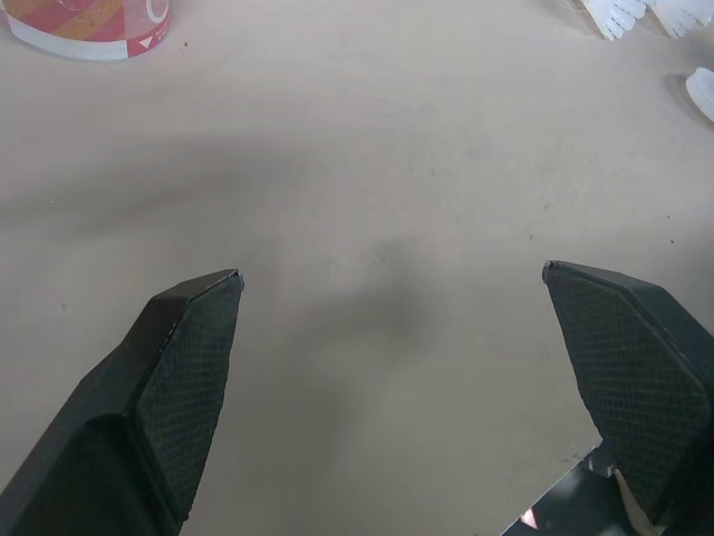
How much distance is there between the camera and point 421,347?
153mm

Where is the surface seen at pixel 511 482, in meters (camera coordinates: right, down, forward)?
(0.049, 0.069, 0.140)

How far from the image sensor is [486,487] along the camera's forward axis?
0.445 feet

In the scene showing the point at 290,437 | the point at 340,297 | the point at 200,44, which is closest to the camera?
the point at 290,437

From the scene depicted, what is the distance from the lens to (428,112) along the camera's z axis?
0.23 meters

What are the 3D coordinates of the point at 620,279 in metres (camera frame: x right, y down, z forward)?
(0.048, 0.002, 0.080)

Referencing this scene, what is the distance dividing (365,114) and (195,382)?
17.3 cm

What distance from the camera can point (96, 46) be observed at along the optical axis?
0.583ft

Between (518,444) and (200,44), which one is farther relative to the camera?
(200,44)

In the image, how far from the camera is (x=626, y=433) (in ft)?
0.23

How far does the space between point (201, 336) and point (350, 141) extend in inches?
5.71

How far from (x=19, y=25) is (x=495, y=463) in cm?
23.9

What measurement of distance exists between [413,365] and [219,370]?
8.0 centimetres

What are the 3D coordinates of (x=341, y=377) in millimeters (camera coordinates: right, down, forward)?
(-5, 34, 137)

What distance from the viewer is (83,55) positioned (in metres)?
0.18

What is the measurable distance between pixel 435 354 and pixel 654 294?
0.291ft

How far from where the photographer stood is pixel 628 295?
73mm

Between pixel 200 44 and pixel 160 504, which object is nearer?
pixel 160 504

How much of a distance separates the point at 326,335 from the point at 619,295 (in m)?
0.09

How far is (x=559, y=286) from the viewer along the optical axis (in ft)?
0.32

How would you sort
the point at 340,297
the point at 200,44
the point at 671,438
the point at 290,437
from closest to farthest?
the point at 671,438
the point at 290,437
the point at 340,297
the point at 200,44

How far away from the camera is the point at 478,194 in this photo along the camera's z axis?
0.21 metres

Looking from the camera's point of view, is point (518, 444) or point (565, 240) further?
point (565, 240)
